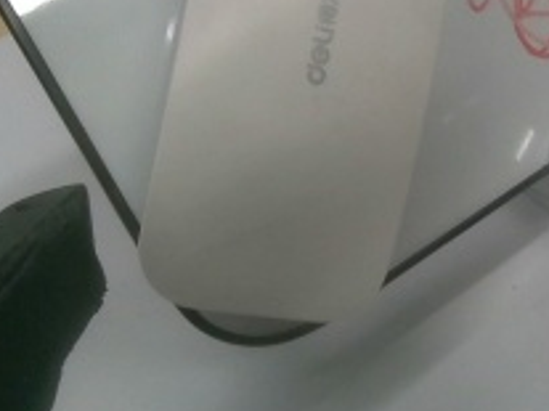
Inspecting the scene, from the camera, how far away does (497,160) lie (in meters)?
0.179

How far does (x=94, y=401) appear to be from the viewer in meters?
0.194

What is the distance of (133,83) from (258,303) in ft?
0.206

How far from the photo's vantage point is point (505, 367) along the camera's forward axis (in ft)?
0.579

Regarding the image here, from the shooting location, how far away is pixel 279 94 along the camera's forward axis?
133 mm

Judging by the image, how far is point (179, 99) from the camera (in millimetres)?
131

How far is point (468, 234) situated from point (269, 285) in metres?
0.099

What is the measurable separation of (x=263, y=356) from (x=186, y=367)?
26 mm

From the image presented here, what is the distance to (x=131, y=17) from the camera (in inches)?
5.63

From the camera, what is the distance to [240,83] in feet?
0.432

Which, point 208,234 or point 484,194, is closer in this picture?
point 208,234

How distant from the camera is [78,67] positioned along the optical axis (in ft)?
0.465

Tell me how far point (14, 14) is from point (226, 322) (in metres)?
0.095

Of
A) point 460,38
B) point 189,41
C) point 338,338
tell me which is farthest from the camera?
point 338,338

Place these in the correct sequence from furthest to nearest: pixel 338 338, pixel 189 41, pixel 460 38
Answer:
1. pixel 338 338
2. pixel 460 38
3. pixel 189 41

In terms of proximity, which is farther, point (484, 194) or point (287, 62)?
point (484, 194)

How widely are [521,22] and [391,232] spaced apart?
0.089 meters

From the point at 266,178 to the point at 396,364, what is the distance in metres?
0.085

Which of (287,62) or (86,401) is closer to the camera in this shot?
(287,62)

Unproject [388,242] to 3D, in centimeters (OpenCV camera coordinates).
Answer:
(2.8, 0.9, 14.0)

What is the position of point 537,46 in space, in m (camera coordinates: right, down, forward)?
(0.084, -0.051, 0.179)

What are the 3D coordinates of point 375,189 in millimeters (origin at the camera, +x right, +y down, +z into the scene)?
(24, -4, 138)

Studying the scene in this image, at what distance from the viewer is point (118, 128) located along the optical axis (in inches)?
5.72
